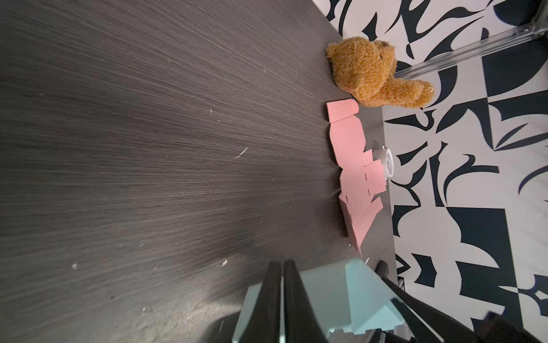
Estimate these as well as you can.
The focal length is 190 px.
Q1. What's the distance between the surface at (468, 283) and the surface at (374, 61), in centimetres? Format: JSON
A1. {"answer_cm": 72.3}

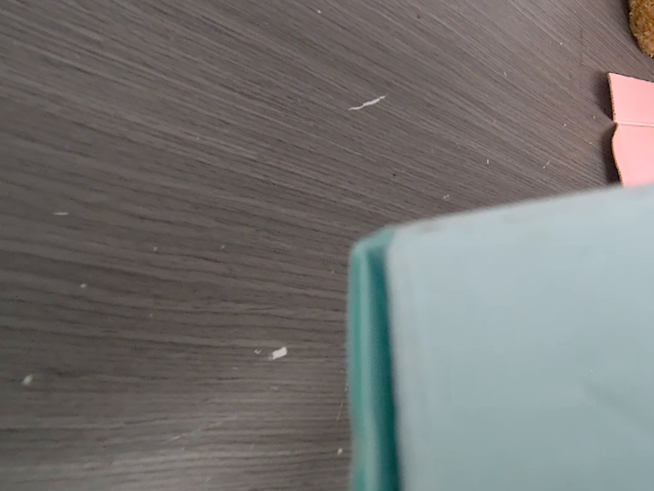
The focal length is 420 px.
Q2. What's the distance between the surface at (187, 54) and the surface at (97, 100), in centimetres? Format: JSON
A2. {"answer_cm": 3.5}

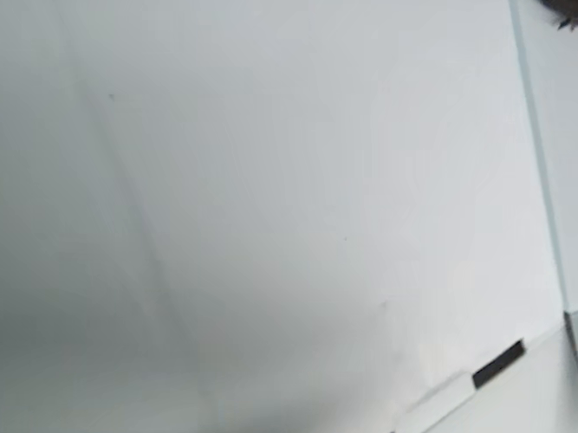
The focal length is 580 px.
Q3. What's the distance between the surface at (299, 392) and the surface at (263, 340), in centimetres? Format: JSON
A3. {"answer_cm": 1.3}

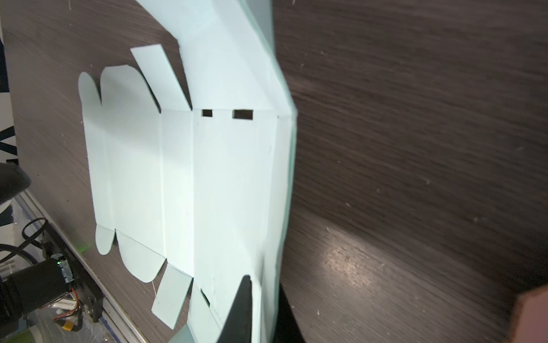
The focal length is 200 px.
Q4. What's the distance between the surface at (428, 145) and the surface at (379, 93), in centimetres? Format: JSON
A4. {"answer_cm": 3.3}

